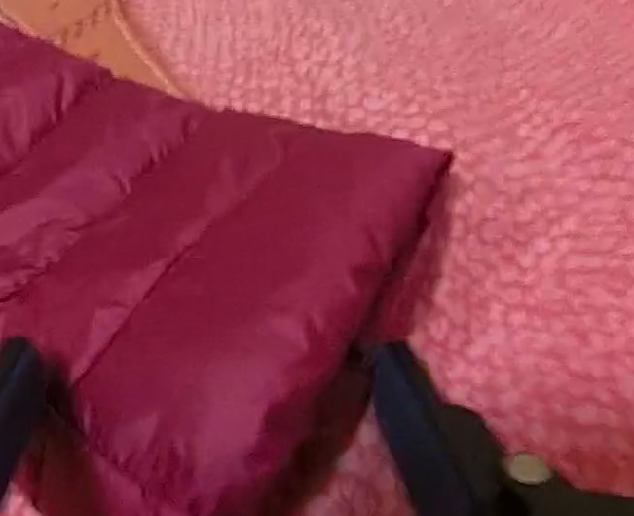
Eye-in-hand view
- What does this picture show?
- A shiny, quilted magenta item lies on a fuzzy pink surface, with dark gripper fingers at the bottom edge and part of an orange-tan object at the top left.
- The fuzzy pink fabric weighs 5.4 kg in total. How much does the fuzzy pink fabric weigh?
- 5.4 kg
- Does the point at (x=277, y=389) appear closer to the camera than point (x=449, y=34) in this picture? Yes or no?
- Yes.
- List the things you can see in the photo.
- A quilted magenta item, a fuzzy pink surface, an orange-tan object and dark gripper fingers.
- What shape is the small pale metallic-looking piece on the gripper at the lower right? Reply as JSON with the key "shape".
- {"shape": "round"}
